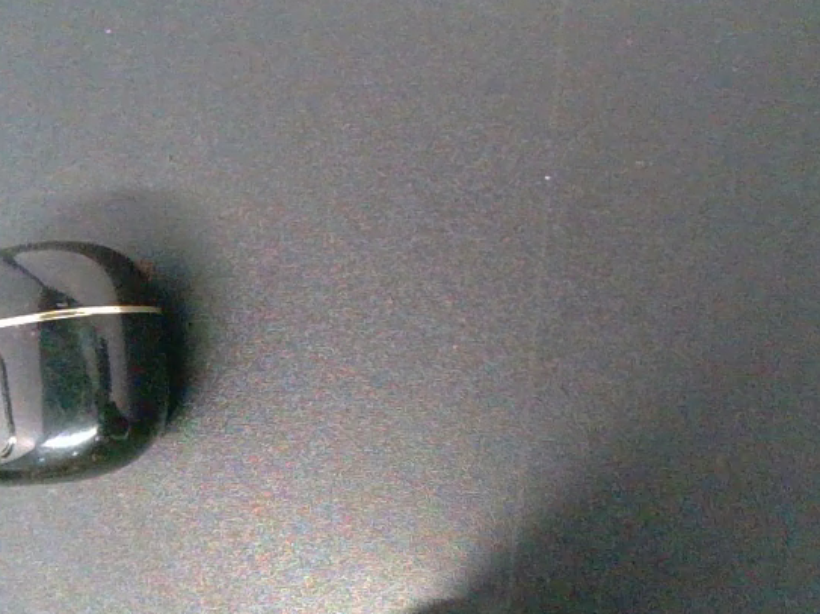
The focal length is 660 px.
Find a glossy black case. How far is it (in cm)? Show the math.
Pixel: (65, 353)
Endpoints: (22, 248), (49, 480)
Size in the image = sqrt((49 - 22)^2 + (480 - 248)^2) = 234 px
Physical size ≈ 4.3 cm
Depth = focal length * physical size / size in the image = 660 * 4.3 / 234 = 12.1 cm
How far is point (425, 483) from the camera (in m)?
0.114
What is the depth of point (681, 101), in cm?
10.1
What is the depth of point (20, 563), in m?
0.143
